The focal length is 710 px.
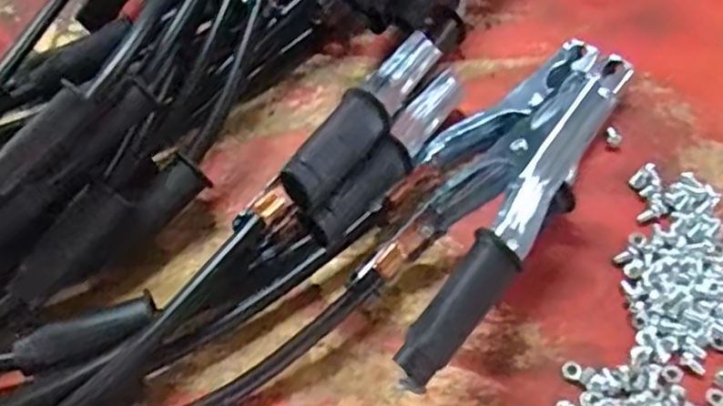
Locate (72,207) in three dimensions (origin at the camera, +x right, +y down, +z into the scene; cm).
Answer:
(-12.8, 0.2, 31.4)

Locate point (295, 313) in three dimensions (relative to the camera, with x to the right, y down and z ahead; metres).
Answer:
(-0.031, 0.052, 0.333)

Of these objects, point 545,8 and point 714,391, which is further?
point 545,8

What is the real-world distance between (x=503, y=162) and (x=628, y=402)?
116 millimetres

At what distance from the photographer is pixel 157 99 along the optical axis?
335mm

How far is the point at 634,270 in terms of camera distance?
0.334 metres

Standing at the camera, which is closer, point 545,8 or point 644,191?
point 644,191

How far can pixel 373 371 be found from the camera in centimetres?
31.7

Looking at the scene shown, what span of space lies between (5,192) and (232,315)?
10.7cm

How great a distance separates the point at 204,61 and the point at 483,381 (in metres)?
0.205

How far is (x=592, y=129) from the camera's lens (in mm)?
300

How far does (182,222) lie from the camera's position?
1.170 ft

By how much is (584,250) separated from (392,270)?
9.9cm

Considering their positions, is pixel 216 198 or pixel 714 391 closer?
pixel 714 391

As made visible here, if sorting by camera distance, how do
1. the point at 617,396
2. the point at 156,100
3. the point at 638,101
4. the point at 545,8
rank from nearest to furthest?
the point at 617,396 → the point at 156,100 → the point at 638,101 → the point at 545,8

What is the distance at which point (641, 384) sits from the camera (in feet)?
1.003

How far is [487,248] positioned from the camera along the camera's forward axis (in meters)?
0.270

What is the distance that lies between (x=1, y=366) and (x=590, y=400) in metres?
0.257

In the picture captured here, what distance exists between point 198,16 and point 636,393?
0.876 feet

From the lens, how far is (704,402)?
30.4 cm

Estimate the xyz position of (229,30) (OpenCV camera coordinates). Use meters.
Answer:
(-0.068, -0.089, 0.366)

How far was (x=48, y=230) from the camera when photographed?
313 mm

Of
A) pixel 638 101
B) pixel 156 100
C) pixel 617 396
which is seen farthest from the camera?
pixel 638 101
